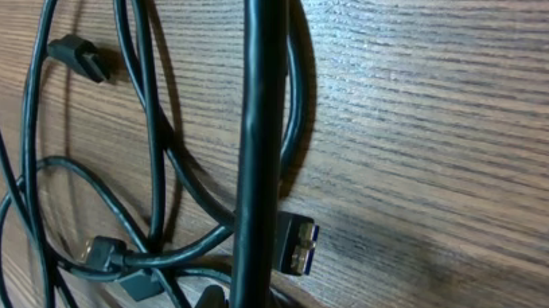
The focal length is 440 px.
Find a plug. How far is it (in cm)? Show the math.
Pixel: (296, 233)
Edge pixels: (288, 274), (300, 216)
Size in pixels = √((300 − 288)² + (274 − 216)²) = 59 px
True size ≈ 1.9 cm
Distance = focal length × true size ÷ size in pixels = 440 × 1.9 ÷ 59 = 14.2 cm
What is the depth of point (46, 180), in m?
0.262
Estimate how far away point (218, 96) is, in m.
0.166
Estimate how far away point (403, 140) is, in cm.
12.2
